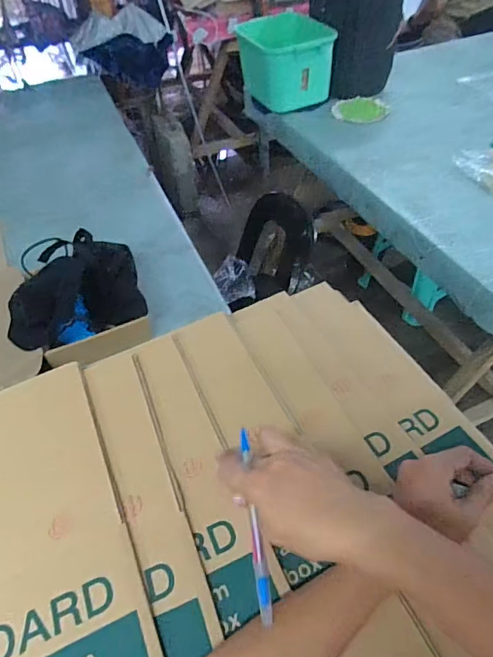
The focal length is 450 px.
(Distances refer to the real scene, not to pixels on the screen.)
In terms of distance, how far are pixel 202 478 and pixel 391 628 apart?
21.4cm

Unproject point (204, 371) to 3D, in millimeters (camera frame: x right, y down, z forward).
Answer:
(-51, 53, 545)

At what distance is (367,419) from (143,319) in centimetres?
57.2

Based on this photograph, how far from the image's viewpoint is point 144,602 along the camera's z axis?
37.7cm

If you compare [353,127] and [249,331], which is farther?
[353,127]

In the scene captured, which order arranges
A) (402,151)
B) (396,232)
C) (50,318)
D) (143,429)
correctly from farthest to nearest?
(402,151), (396,232), (50,318), (143,429)

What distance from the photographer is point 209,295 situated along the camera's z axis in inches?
45.19

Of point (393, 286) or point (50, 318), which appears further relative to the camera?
point (393, 286)

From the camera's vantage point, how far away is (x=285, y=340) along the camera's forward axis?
0.582m

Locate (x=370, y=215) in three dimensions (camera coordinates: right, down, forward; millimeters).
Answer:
(361, -330, 1307)

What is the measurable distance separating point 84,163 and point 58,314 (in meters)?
1.121

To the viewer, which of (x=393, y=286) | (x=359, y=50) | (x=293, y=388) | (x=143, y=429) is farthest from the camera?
(x=393, y=286)

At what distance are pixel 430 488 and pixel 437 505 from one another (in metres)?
0.017

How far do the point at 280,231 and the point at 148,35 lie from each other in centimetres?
158.7

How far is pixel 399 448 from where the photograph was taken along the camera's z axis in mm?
500

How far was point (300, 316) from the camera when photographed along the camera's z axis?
24.06 inches

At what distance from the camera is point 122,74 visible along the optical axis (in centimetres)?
251.8

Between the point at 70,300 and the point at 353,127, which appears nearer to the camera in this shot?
the point at 70,300

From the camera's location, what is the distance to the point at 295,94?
62.94 inches

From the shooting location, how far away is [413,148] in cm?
142.0

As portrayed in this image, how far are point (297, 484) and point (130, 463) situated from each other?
0.194 meters

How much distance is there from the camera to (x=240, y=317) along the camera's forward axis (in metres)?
0.612

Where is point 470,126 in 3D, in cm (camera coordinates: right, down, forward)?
(75.6, -68.2, 151.9)
